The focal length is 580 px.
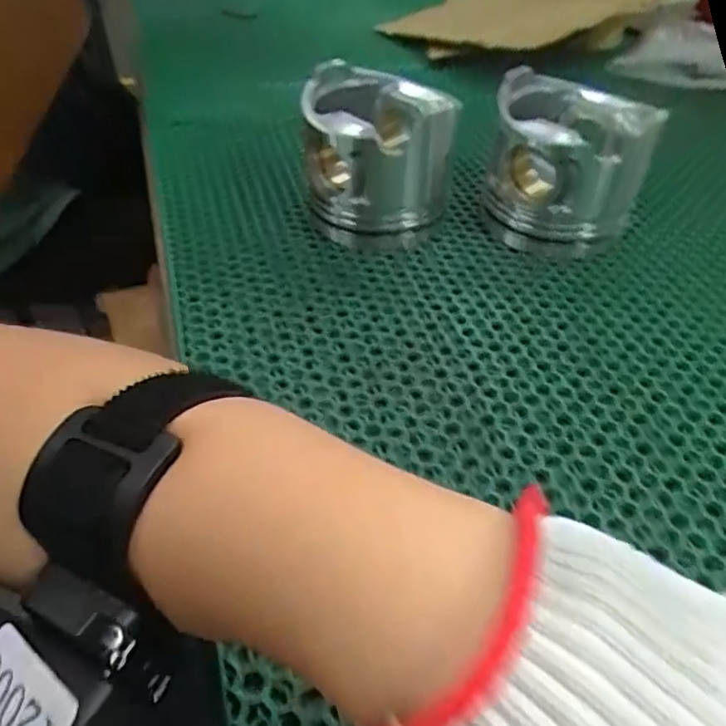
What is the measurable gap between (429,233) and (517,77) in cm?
12.8

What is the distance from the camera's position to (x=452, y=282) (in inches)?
16.33

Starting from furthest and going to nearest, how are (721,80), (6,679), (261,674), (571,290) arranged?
(721,80) → (571,290) → (261,674) → (6,679)

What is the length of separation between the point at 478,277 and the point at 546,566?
0.343 m

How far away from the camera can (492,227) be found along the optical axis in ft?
1.505

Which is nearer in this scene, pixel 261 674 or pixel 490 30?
pixel 261 674

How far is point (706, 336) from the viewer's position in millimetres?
376

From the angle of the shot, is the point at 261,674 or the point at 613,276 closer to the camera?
the point at 261,674

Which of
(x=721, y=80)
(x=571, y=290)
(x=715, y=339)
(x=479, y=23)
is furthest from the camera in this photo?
(x=479, y=23)

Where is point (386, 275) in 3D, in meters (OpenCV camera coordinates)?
(0.017, -0.064, 0.422)

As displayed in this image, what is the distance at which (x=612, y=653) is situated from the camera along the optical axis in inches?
3.40

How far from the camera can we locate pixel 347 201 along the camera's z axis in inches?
16.81

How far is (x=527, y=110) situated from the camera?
43.4 cm

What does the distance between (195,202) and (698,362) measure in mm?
755

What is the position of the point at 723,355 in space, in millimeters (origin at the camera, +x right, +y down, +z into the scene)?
(226, -5, 363)

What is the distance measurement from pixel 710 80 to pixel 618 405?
593 mm

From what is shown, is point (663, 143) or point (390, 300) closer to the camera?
point (390, 300)

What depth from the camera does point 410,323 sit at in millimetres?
384

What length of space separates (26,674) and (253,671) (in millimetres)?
122

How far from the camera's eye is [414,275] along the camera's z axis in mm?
419

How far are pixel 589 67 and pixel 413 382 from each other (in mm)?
647

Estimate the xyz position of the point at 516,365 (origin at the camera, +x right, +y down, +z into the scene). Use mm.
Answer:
(94, 1, 357)

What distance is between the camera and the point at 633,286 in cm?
41.1
